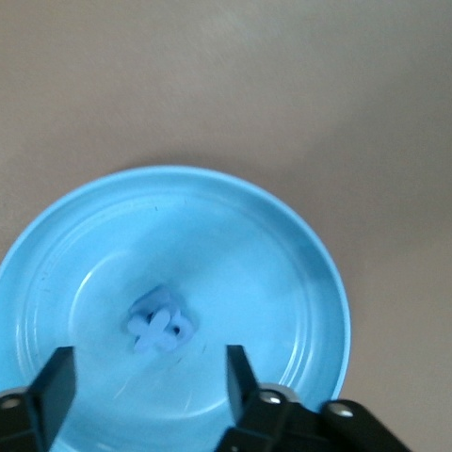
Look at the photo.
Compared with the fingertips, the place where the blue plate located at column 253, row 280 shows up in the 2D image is higher.
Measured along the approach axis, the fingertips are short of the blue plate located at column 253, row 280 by 4.9 centimetres.
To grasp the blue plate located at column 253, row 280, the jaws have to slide right.
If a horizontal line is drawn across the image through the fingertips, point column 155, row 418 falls below it.
